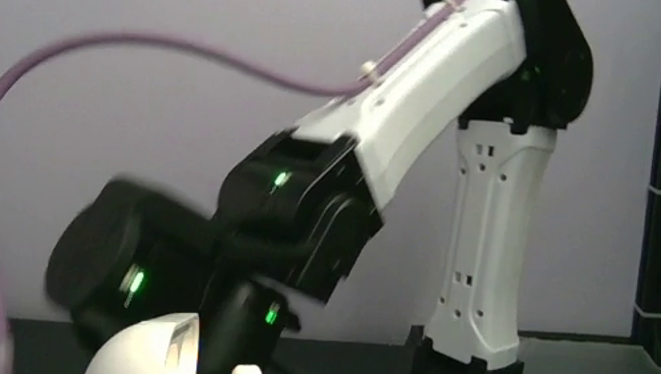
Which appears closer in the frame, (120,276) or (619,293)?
(120,276)

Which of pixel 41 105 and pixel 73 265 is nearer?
pixel 73 265

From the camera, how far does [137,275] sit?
0.763 feet

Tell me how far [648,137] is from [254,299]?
654mm

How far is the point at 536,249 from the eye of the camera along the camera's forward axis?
0.816 meters

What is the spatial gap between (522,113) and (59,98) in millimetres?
665

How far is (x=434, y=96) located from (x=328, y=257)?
0.139 meters

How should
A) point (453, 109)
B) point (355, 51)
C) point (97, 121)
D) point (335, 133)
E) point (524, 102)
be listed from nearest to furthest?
point (335, 133) → point (453, 109) → point (524, 102) → point (355, 51) → point (97, 121)

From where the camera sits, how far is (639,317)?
2.654 ft

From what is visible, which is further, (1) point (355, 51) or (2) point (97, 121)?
(2) point (97, 121)

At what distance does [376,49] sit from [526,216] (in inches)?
14.51

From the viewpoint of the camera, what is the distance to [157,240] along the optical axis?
242mm

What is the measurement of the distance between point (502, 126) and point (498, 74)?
0.056 metres

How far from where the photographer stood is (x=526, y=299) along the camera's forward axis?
83.6 centimetres

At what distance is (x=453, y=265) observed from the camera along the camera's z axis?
486mm

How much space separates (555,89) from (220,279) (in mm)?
289

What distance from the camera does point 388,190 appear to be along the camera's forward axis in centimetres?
33.8

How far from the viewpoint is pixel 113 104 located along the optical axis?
2.666ft

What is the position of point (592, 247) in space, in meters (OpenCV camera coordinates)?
(0.336, 0.079, 0.809)

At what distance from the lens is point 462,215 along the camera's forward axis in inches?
18.85

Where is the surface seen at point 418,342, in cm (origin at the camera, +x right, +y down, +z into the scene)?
(11.6, 21.2, 81.0)

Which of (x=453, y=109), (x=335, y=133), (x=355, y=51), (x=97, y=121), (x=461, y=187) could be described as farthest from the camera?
(x=97, y=121)

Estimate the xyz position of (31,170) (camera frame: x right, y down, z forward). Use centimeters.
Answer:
(-47.0, -2.6, 84.9)
